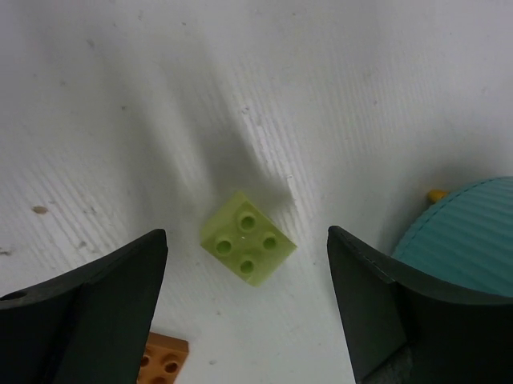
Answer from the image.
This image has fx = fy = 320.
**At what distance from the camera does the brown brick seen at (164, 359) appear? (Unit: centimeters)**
17.2 cm, roughly.

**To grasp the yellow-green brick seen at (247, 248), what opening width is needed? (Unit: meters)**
0.043 m or so.

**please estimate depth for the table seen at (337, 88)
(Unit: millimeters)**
That's 165 mm.

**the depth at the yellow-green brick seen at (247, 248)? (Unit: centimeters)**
I'd say 15.5 cm.

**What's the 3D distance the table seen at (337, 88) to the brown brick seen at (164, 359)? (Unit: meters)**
I get 0.173 m.

